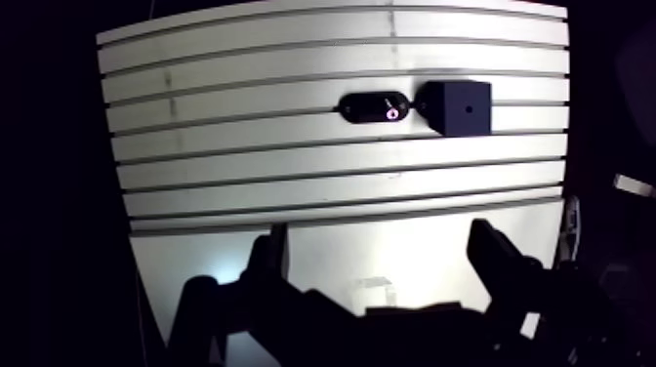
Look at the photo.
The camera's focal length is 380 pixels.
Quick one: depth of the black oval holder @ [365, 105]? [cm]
53.1cm

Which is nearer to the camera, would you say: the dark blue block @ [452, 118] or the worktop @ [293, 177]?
the dark blue block

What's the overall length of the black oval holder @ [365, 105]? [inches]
4.6in

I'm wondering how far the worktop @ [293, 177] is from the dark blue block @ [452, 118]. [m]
0.256m

